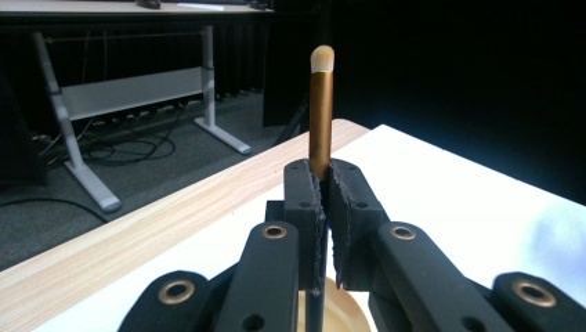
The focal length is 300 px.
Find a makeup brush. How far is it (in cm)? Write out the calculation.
Pixel: (322, 56)
Endpoints: (318, 177), (322, 46)
Size in the image = √((322 − 318)² + (177 − 46)²) = 131 px
True size ≈ 4.0 cm
Depth = focal length × true size ÷ size in the image = 300 × 4.0 ÷ 131 = 9.2 cm
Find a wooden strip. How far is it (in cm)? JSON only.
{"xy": [61, 275], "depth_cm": 29.0}
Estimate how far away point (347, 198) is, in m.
0.08
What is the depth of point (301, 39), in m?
1.50
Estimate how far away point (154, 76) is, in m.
1.58
